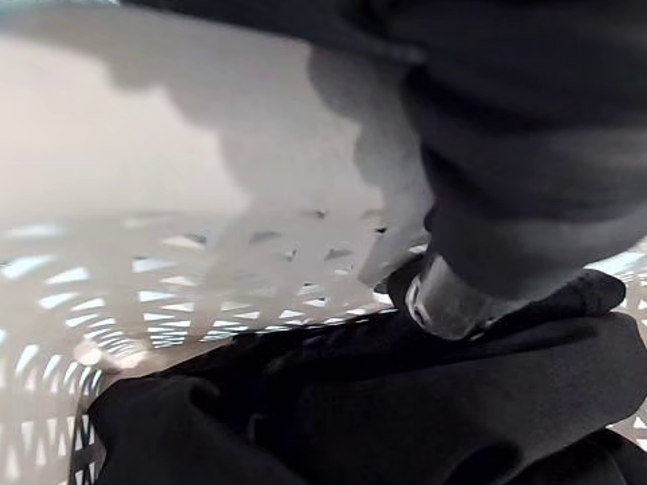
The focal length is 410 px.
**Given the point at (49, 332) and the point at (272, 231), return the one closer to the camera. Use a full sentence.**
When the point at (49, 332) and the point at (272, 231) are compared by distance to the camera, the closer is the point at (272, 231).

**Given the point at (67, 328) and the point at (540, 30), return the one closer to the camera. Use a full sentence.**
When the point at (67, 328) and the point at (540, 30) are compared by distance to the camera, the closer is the point at (540, 30).

**what depth is the point at (215, 444) at
Use a full sentence.**
Judging by eye, the point at (215, 444) is 10.8 cm from the camera.

**Say the depth of the point at (622, 438). Use a full sentence.**
The point at (622, 438) is at a depth of 11.8 cm.

**From where this photo was taken, how far away is the point at (471, 344)? Use a full sentence.**
The camera's distance to the point at (471, 344) comes out to 12.0 cm.

**Estimate the true distance between the point at (215, 444) and the point at (67, 328). Use a full sentence.**
From the point at (215, 444) to the point at (67, 328) it is 4.6 cm.

**If I drew a straight line from the point at (622, 438) to the point at (471, 344), how long would it be? Use a full sentence.**
A straight line from the point at (622, 438) to the point at (471, 344) would be 5.9 cm long.

